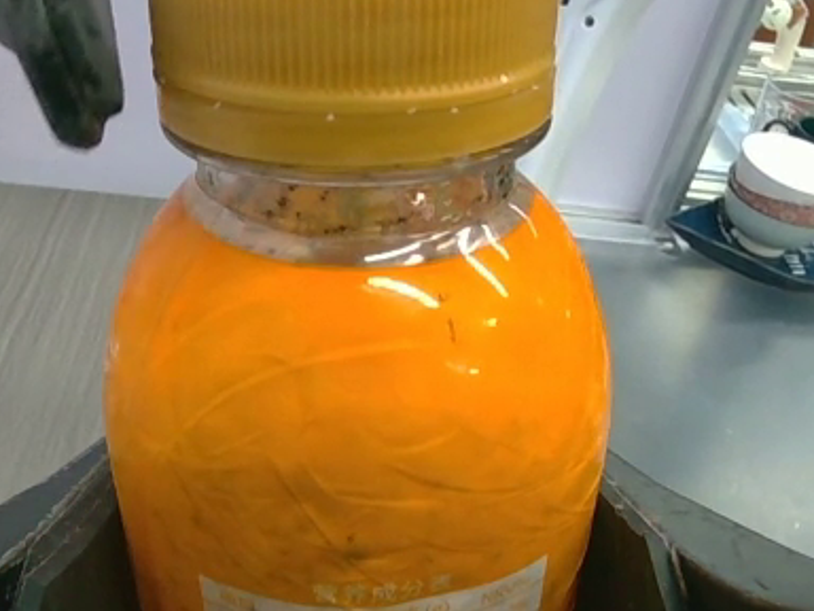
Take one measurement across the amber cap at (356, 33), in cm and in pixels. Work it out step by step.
Real span ≈ 3.7 cm
Opposite edges: (153, 33), (554, 33)
Apparent span = 554 - 153 = 401 px
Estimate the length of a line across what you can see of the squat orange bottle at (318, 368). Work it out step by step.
Real span ≈ 5.7 cm
Opposite edges: (109, 368), (607, 368)
Apparent span = 607 - 109 = 498 px
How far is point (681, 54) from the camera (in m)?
0.770
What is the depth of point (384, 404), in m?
0.079
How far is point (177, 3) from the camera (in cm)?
7.2
